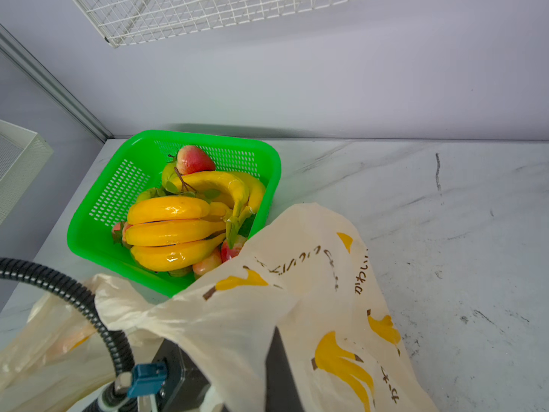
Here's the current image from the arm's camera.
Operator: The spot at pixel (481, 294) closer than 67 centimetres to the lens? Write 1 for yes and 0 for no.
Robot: 1
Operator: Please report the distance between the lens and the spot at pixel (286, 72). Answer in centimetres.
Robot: 43.5
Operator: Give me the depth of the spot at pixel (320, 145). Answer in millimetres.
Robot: 519
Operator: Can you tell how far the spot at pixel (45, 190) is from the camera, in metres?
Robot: 0.615
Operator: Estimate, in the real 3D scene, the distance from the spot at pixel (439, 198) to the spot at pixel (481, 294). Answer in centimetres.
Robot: 13.6
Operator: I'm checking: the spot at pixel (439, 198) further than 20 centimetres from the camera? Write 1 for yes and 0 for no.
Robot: 1
